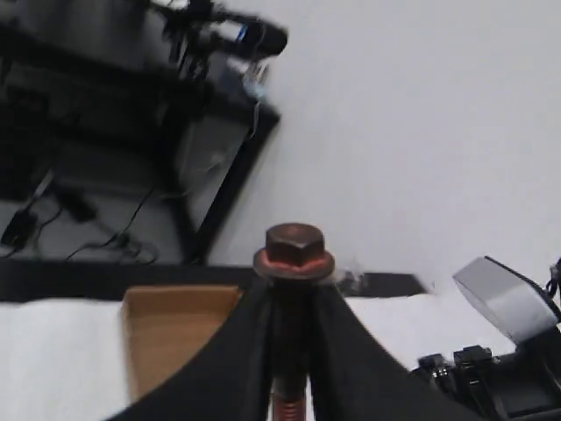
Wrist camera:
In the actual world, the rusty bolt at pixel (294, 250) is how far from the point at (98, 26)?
The Euclidean distance from the rusty bolt at pixel (294, 250) to the point at (98, 26) measures 173.2 cm.

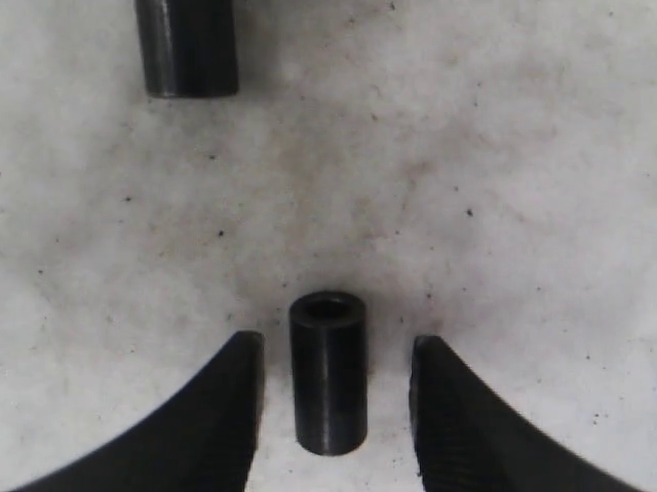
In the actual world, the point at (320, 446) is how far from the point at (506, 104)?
The Euclidean distance from the point at (320, 446) to the point at (506, 104) measures 8.8 cm.

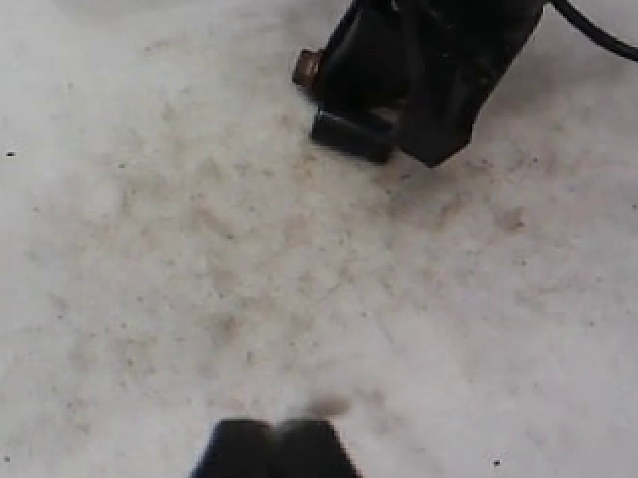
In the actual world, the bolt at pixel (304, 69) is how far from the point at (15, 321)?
The Euclidean distance from the bolt at pixel (304, 69) to the point at (15, 321) measures 15.9 cm.

